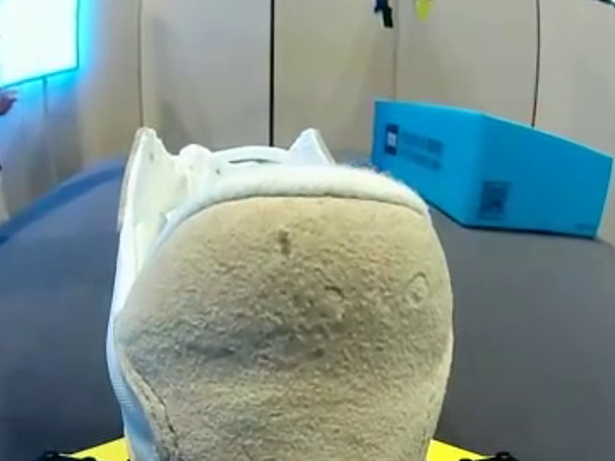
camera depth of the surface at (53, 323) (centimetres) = 20
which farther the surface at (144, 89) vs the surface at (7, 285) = surface at (144, 89)
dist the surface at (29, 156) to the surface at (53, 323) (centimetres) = 215
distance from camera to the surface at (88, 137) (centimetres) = 176
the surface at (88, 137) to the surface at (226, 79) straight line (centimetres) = 87
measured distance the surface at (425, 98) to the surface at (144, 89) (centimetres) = 148
